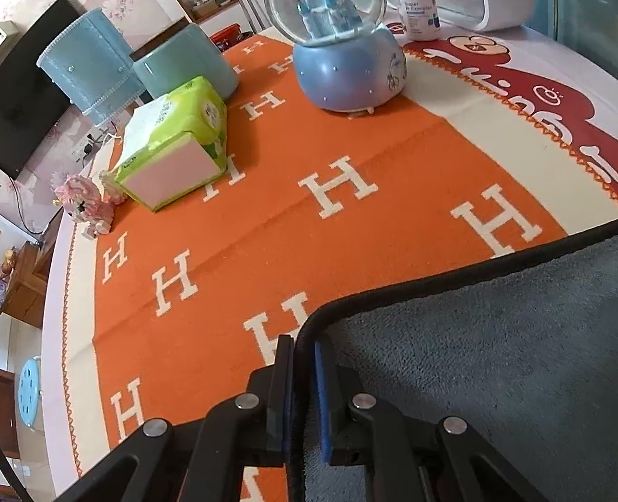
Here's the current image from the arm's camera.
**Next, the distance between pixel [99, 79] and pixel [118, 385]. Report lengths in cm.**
Straight line: 42 cm.

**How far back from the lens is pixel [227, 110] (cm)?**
That's 33 cm.

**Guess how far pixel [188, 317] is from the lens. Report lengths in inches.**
The depth is 8 in.

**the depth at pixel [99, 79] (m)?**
It's about 0.30 m away.

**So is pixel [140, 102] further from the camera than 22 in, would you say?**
No.

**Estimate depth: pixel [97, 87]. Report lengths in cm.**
About 31 cm from the camera.

